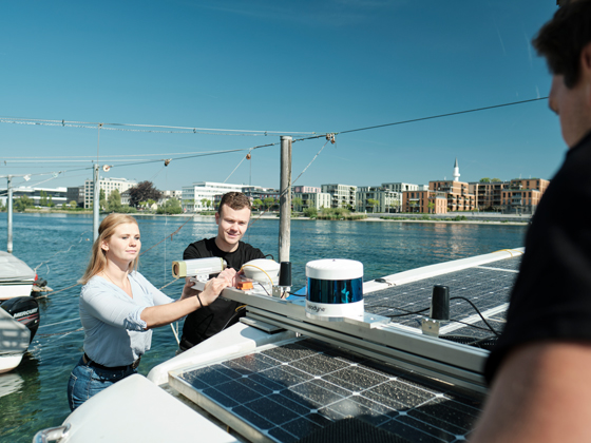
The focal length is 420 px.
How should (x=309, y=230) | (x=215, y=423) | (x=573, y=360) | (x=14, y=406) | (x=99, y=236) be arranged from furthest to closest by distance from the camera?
(x=309, y=230), (x=14, y=406), (x=99, y=236), (x=215, y=423), (x=573, y=360)

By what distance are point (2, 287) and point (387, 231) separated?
61.8 meters

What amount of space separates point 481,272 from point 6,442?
756 centimetres

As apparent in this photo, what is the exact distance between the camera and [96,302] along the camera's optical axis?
8.89 ft

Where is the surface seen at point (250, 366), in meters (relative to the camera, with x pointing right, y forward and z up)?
(-0.25, 2.28, -0.80)

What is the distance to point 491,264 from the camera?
7.17 metres

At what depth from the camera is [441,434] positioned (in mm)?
1604

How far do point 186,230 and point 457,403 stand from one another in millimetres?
57982

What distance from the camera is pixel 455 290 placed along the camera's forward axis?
193 inches

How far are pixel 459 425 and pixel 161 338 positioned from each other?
37.3ft

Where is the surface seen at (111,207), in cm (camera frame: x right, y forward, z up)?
(-1988, 4417, 153)

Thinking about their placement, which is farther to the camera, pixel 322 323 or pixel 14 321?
pixel 14 321

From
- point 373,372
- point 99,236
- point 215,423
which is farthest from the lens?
point 99,236

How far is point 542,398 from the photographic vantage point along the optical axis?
18.1 inches

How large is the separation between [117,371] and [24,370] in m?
7.58

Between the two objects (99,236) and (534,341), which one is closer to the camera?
(534,341)

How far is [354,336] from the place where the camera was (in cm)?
233

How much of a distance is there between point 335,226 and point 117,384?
77.9 metres

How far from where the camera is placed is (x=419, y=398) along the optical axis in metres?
1.90

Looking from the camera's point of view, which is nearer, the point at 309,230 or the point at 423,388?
the point at 423,388

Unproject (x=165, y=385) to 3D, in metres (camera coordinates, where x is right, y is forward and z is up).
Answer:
(-0.69, 2.16, -0.86)

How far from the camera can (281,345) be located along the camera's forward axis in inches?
102

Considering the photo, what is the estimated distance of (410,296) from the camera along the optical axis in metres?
4.37
